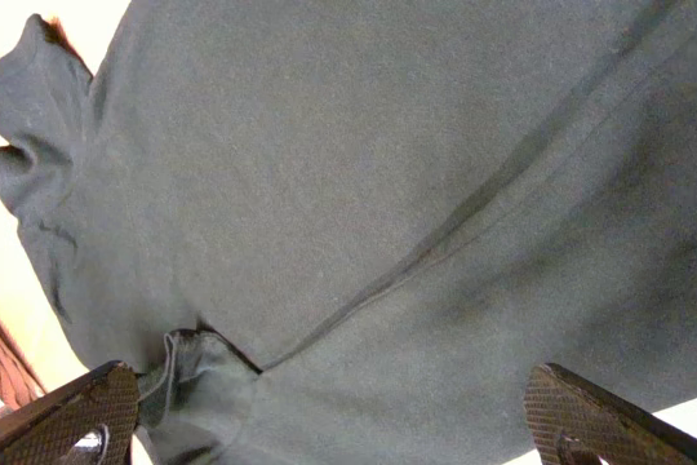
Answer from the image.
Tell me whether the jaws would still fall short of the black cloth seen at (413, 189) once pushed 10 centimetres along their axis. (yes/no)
yes
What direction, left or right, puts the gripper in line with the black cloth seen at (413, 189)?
right
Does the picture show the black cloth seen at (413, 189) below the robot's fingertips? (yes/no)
no
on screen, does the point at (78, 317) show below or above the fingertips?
above
